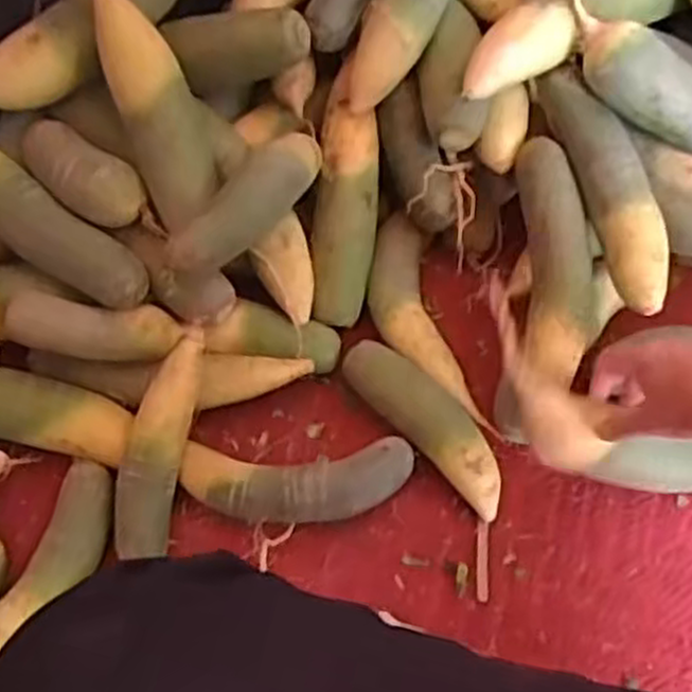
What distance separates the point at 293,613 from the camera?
0.26 metres

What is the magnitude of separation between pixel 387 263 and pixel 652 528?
32.8cm

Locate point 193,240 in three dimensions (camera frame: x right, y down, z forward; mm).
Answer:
(-116, -80, 644)

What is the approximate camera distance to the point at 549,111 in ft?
2.46

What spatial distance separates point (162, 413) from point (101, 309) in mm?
106

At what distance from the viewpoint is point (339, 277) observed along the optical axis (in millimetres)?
741

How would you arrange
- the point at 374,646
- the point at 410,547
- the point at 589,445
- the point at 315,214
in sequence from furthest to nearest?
1. the point at 315,214
2. the point at 410,547
3. the point at 589,445
4. the point at 374,646

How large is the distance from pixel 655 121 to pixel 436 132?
0.591 ft

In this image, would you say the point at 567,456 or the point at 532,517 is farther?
the point at 532,517

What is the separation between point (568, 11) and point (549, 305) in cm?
24.0

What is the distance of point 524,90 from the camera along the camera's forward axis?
737mm

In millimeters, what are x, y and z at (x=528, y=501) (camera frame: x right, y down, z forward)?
(153, 131, 705)

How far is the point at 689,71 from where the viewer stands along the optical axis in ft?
2.29

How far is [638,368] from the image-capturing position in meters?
0.57

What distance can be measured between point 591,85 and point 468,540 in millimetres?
394

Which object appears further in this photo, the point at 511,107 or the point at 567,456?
the point at 511,107

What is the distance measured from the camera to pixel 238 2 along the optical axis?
0.78m

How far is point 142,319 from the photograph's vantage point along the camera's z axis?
2.308 ft

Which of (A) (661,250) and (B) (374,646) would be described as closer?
(B) (374,646)

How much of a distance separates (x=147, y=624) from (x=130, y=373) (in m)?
0.51

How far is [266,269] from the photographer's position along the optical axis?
0.73m

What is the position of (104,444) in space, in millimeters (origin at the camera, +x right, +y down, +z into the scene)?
(-202, 83, 704)

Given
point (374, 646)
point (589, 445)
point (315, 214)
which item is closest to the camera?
point (374, 646)
